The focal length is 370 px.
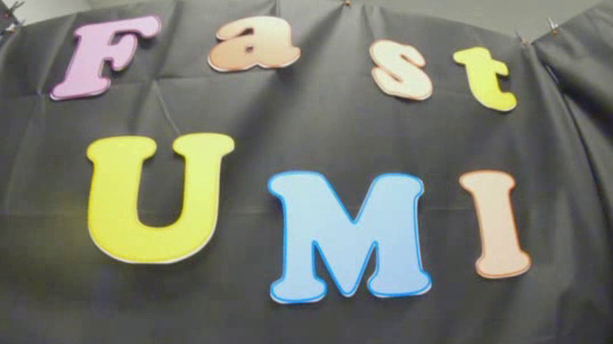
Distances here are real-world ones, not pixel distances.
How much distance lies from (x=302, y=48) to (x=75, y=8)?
6.699 ft

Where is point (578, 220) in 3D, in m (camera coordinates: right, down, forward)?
(0.810, 0.112, 0.857)

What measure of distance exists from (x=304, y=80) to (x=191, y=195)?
479mm

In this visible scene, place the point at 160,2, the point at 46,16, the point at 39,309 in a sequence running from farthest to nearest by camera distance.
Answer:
the point at 46,16 > the point at 160,2 > the point at 39,309

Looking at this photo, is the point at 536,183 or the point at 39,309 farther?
the point at 536,183

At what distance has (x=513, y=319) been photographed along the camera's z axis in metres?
0.725

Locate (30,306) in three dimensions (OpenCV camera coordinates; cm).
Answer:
(-61.7, 29.9, 57.9)

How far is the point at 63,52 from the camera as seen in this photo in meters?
0.921

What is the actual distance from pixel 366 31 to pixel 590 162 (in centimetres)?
89.0

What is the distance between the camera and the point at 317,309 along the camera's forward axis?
722 millimetres

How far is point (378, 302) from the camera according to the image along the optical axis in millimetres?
743

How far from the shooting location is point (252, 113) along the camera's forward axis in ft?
3.007

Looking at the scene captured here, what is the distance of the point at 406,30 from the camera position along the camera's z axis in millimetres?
1200

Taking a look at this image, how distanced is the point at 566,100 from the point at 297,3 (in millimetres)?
1041

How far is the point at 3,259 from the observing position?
60.2 centimetres

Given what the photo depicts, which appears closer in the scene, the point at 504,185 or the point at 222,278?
the point at 222,278

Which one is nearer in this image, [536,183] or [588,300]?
[588,300]

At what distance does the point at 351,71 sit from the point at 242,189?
525mm

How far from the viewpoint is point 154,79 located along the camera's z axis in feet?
3.036

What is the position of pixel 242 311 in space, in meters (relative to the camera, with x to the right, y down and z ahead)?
(-0.136, 0.326, 0.696)

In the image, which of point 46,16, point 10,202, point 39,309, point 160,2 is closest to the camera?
point 39,309

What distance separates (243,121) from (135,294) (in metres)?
0.531

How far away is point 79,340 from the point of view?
584mm
